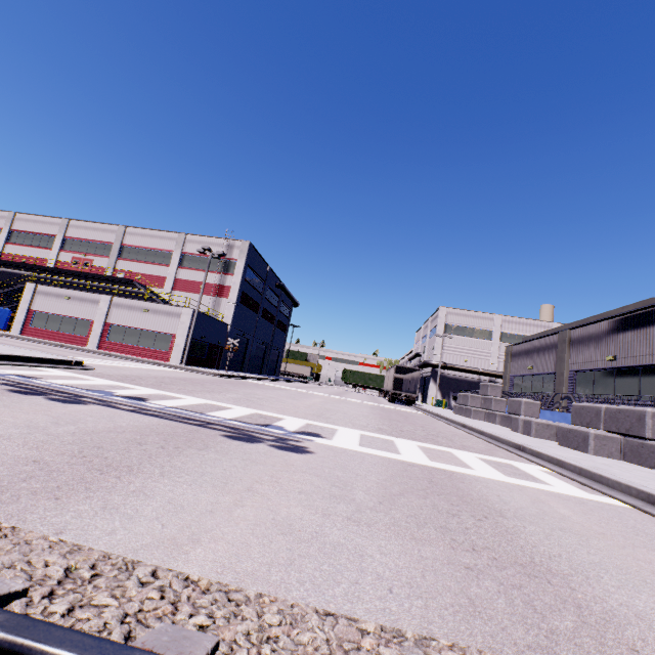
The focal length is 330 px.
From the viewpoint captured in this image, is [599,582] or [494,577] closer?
[494,577]

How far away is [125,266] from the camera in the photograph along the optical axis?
39.2 m

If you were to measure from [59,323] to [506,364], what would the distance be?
39865mm

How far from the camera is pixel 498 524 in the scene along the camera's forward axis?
3.49 meters

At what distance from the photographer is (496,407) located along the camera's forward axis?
22.9 meters

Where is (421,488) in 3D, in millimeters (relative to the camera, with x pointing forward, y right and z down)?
(4316, 1234, 2124)

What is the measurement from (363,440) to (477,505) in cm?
348

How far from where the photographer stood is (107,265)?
3931cm

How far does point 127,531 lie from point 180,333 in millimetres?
28424

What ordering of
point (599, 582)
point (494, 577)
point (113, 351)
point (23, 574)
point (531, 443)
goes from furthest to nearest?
point (113, 351), point (531, 443), point (599, 582), point (494, 577), point (23, 574)

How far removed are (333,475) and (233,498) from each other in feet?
5.29

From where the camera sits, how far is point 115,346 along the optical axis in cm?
2884

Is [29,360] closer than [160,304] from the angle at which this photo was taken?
Yes

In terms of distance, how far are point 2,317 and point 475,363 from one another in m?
55.3

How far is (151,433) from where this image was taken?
4656 mm

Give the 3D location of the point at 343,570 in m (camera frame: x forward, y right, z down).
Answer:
(2.11, 0.10, 1.56)

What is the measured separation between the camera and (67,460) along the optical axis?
10.2 ft

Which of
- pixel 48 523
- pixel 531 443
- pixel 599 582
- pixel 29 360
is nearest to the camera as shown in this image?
pixel 48 523

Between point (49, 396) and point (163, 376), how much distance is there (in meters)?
9.97

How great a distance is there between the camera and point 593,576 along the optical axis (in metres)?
2.66

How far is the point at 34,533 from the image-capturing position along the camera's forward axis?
5.97 feet

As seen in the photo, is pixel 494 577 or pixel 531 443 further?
pixel 531 443

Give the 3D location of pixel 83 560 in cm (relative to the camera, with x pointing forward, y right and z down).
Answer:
(167, -124, 118)
